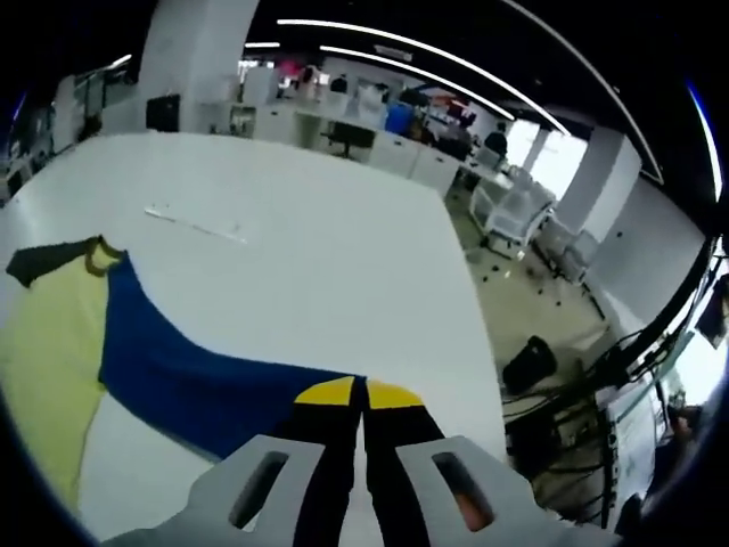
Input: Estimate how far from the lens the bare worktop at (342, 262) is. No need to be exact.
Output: 41 cm
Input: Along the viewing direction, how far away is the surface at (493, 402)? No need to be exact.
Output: 28 cm
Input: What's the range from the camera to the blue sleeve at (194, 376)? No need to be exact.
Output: 20 cm
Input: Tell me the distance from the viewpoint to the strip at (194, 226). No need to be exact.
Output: 37 cm
